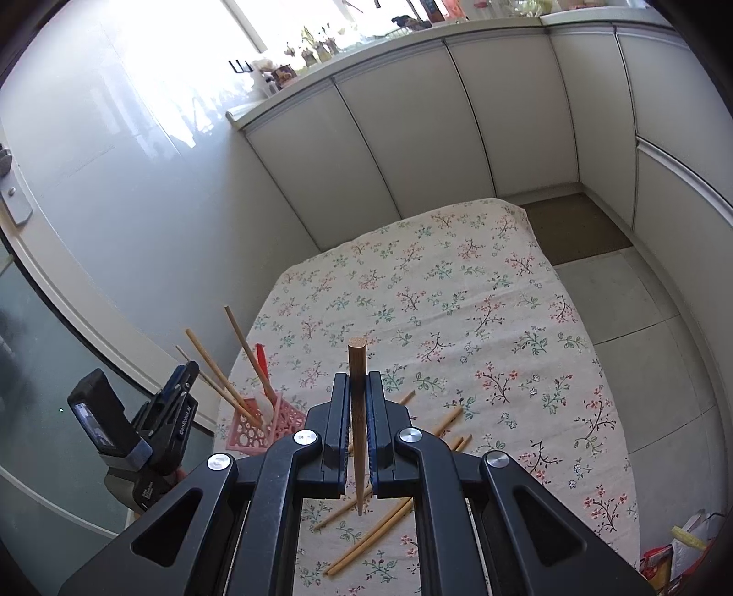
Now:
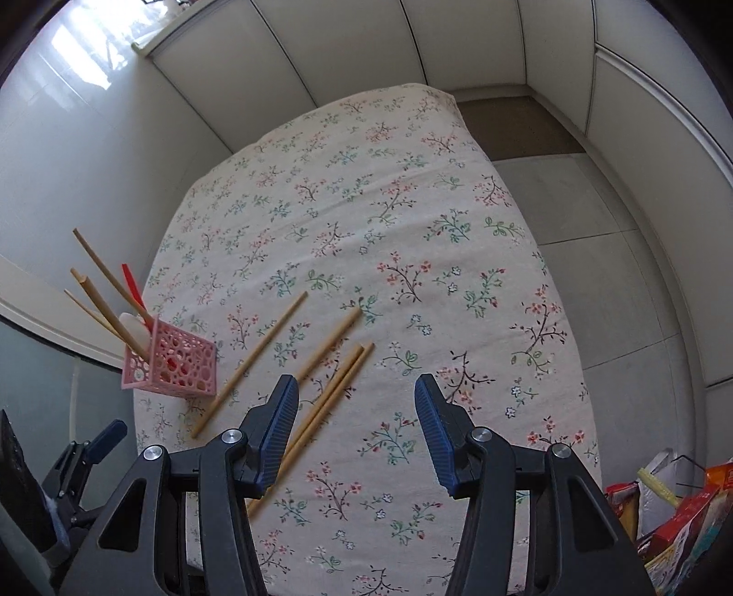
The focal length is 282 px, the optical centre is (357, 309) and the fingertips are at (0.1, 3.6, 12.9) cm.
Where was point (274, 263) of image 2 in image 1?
[382, 362]
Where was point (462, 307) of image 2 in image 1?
[540, 406]
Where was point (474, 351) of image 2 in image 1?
[548, 440]
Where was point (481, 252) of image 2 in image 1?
[555, 362]
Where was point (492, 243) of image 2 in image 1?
[563, 355]
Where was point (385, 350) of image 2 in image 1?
[480, 440]
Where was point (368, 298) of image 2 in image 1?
[467, 399]
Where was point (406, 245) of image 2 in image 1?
[498, 357]
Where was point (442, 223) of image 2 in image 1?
[526, 339]
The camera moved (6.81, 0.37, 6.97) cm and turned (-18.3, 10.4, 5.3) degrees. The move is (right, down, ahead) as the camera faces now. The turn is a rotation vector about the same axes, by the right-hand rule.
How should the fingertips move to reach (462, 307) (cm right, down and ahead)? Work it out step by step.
In image 1: (540, 406)
Lens distortion: too large to triangulate
Depth by eye ≈ 24.5 cm
Right of the camera ≈ 9.6 cm
Down from the camera ≈ -0.2 cm
Offset = (right, down, depth) - fingertips = (9.6, -0.2, 24.5) - (0.1, 3.6, 12.9) = (9.5, -3.8, 11.6) cm
If I closed now, would that point be between the fingertips? no
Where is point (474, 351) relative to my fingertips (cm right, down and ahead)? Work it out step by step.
In image 1: (548, 440)
Lens distortion: too large to triangulate
Depth by eye ≈ 22.8 cm
Right of the camera ≈ 10.2 cm
Down from the camera ≈ 3.7 cm
Offset = (right, down, depth) - fingertips = (10.2, 3.7, 22.8) - (0.1, 3.6, 12.9) = (10.1, 0.1, 9.9) cm
If I closed now, would that point be between the fingertips? no
